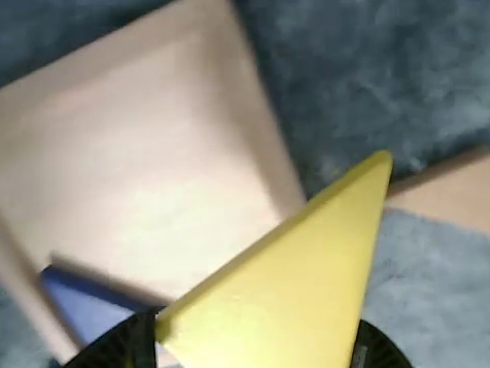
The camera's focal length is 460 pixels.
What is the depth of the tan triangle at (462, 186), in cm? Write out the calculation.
Real size: about 2.3 cm
Edges: (452, 223), (473, 149)
Size in the image = sqrt((473 - 452)^2 + (223 - 149)^2) = 77 px
Distance from the camera = focal length * real size / size in the image = 460 * 2.3 / 77 = 13.7 cm
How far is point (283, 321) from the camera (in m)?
0.11
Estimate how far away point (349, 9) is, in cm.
12.6
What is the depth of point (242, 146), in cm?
14.8
